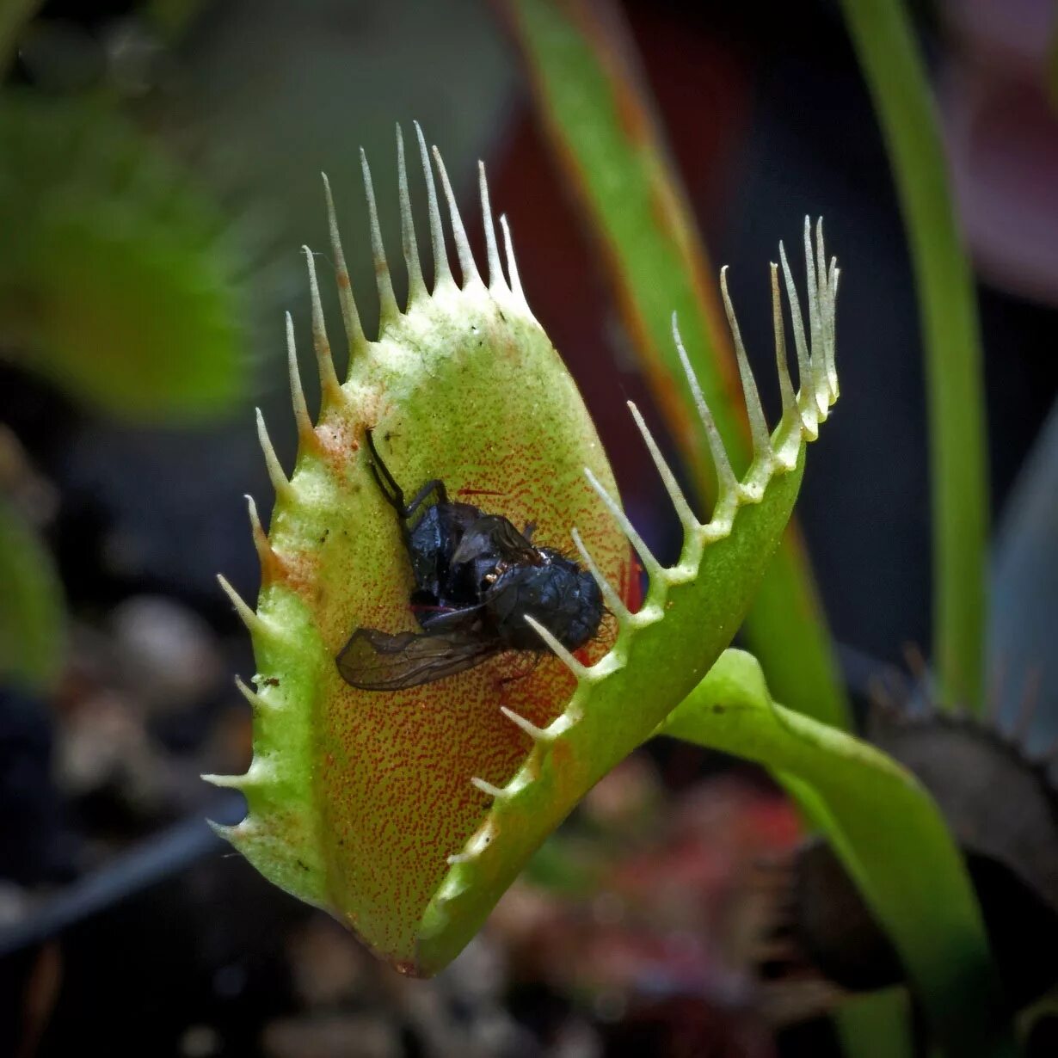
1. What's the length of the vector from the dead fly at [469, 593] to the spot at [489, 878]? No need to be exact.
1 centimetre
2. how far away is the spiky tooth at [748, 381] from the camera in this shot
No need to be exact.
5 centimetres
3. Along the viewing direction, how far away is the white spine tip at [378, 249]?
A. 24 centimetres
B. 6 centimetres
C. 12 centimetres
B. 6 centimetres
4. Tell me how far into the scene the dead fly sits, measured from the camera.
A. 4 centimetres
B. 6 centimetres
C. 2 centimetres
B. 6 centimetres
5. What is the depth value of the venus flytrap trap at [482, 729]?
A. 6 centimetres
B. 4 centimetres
A. 6 centimetres
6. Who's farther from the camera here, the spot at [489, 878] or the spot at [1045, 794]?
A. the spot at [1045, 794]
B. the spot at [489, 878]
A. the spot at [1045, 794]
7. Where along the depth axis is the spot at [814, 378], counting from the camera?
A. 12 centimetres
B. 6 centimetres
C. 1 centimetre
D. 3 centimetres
B. 6 centimetres
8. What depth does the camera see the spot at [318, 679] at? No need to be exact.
6 centimetres
